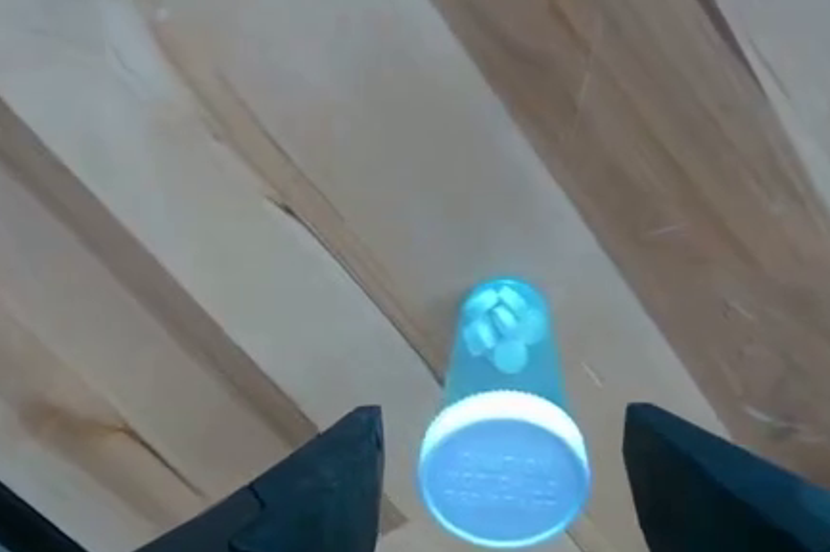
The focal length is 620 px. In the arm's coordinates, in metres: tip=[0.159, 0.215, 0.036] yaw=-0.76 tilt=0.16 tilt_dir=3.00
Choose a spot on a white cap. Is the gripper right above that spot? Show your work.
White cap: at (505, 476)
Spot straight below the gripper: (516, 428)
Error right in the image ≈ -0.001 m
Error up in the image ≈ 0.004 m
Image right, in the arm's axes = (cos(yaw), sin(yaw)) = (cos(-0.76), sin(-0.76)) = (0.725, -0.689)
Image up, in the arm's axes = (-sin(yaw), cos(yaw)) = (0.689, 0.725)
Move = error right × image right + error up × image up = -0.001 × (0.725, -0.689) + 0.004 × (0.689, 0.725) = (0.002, 0.004) m
Target = tip + move = (0.159, 0.215) + (0.002, 0.004) = (0.161, 0.219) m
Distance to move = √(0.002² + 0.004²) = 0.004 m
Lined up (within 0.02 m)? 0.004 < 0.02, so yes
